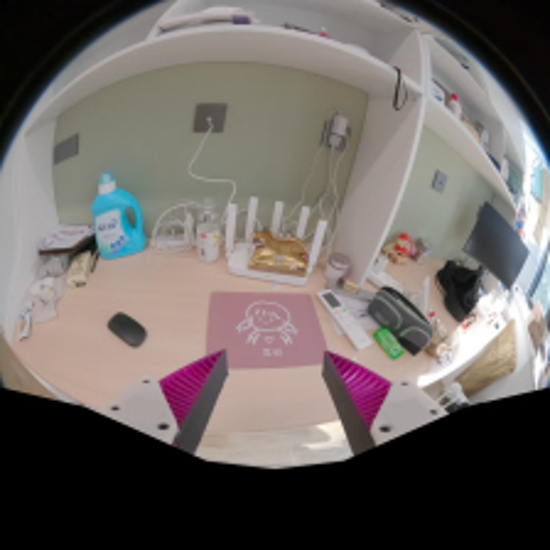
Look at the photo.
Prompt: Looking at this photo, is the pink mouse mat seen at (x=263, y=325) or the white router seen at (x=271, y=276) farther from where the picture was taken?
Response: the white router

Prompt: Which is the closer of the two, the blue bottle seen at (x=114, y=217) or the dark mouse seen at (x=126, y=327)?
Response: the dark mouse

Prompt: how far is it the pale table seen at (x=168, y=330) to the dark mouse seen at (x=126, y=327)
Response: 3.9 inches

